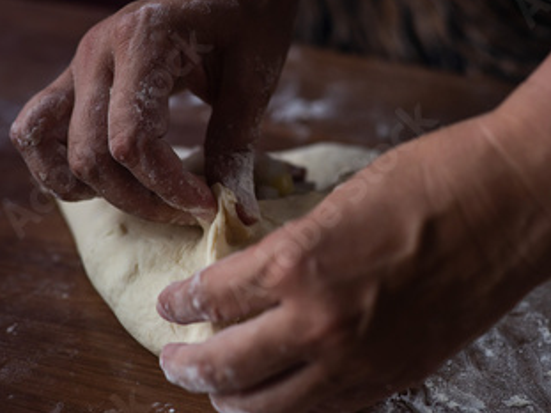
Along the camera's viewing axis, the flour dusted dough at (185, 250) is 59.2 centimetres out.
